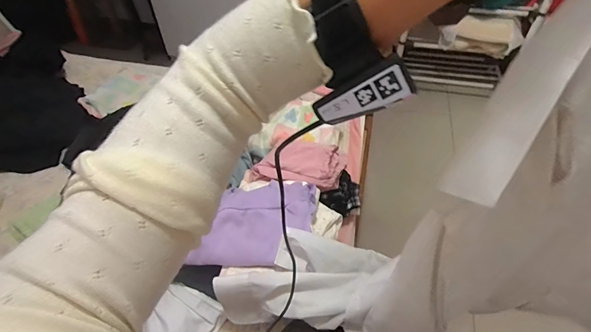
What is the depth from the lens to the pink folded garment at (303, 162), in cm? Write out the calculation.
Edges: (250, 169), (338, 184)
Physical size across the line of sight ≈ 21.9 cm
Size in pixels = √((338 − 250)² + (184 − 169)²) = 89 px
Focal length ≈ 350 px
Depth = focal length × physical size / size in pixels = 350 × 21.9 / 89 = 86.1 cm
